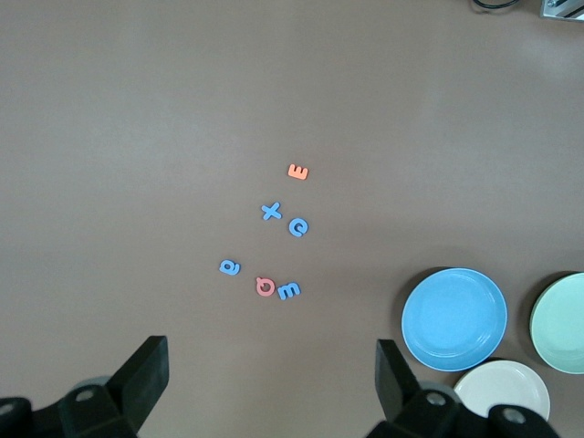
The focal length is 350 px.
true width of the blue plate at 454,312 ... 192 mm
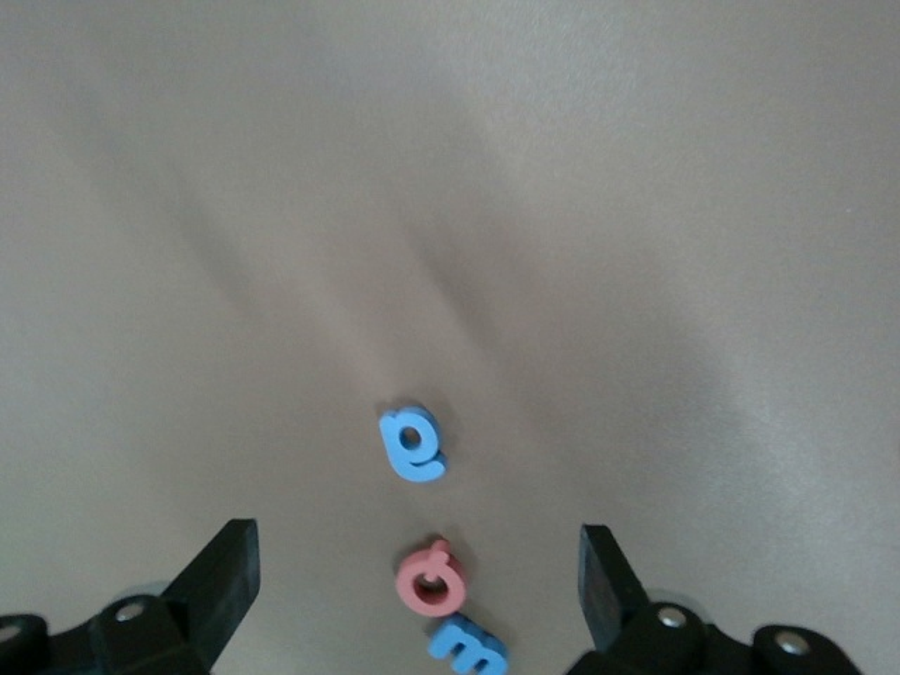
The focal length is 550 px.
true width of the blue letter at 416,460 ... 23 mm
